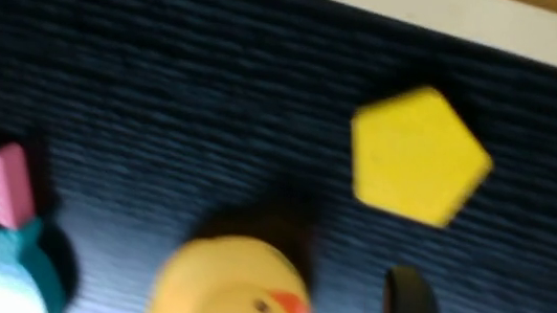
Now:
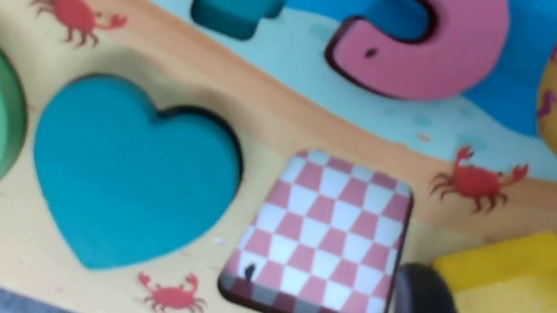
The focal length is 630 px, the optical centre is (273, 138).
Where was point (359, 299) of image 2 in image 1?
out of view
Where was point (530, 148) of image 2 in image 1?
out of view
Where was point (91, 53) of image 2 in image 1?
out of view
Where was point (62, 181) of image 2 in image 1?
out of view
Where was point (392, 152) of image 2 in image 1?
out of view
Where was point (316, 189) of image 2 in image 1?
out of view
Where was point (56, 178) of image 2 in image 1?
out of view
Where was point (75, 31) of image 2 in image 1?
out of view
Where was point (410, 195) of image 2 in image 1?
out of view
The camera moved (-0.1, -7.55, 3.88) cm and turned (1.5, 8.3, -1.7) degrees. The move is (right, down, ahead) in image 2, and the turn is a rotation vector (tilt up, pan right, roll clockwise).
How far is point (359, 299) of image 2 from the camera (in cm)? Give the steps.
Same point in image 1: out of view, so can't triangulate
Estimated depth ≈ 12.4 cm
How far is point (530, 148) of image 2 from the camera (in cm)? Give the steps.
Same point in image 1: out of view, so can't triangulate
Estimated depth ≈ 11.3 cm
